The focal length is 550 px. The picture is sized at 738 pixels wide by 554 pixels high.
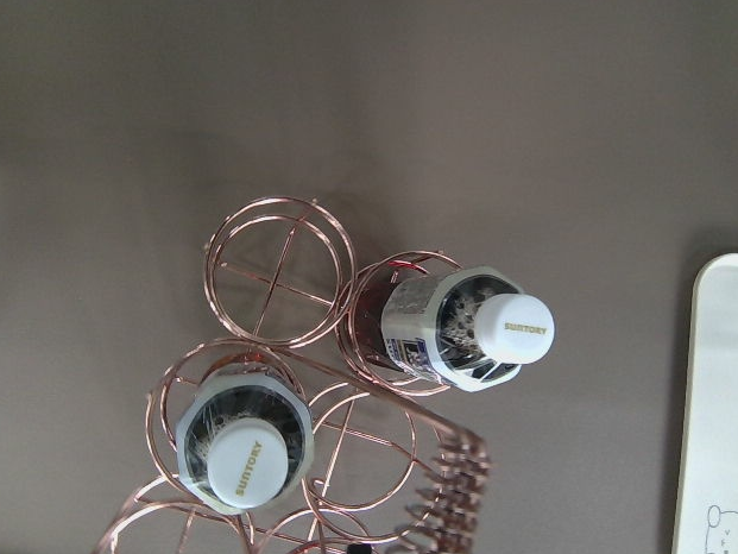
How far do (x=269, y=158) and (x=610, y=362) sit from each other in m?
0.33

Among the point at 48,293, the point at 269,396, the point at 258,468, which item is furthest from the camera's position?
the point at 48,293

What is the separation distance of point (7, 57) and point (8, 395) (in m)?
0.26

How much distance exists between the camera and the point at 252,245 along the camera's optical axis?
43.5cm

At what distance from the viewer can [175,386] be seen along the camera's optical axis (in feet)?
1.41

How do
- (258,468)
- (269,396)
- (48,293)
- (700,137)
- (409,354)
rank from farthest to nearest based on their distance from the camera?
(700,137) → (48,293) → (409,354) → (269,396) → (258,468)

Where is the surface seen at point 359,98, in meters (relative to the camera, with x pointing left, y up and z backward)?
(0.008, 0.143, -0.444)

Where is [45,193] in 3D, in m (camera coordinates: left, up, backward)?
(0.245, 0.064, -0.420)

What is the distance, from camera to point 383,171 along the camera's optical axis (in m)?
0.45

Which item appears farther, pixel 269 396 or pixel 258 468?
pixel 269 396

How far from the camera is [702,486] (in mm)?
473

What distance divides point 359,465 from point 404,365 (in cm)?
15.8

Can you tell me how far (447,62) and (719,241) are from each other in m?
0.28

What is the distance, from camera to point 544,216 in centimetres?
46.0

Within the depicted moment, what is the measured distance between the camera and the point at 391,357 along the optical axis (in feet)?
1.14

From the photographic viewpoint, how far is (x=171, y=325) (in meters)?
0.43

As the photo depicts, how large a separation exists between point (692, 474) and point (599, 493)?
0.277ft

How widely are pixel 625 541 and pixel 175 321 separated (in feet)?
1.37

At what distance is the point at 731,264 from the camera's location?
46.8 centimetres

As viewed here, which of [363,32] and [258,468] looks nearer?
[258,468]

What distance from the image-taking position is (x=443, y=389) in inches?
17.43

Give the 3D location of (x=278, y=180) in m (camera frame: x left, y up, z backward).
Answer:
(0.071, 0.076, -0.437)
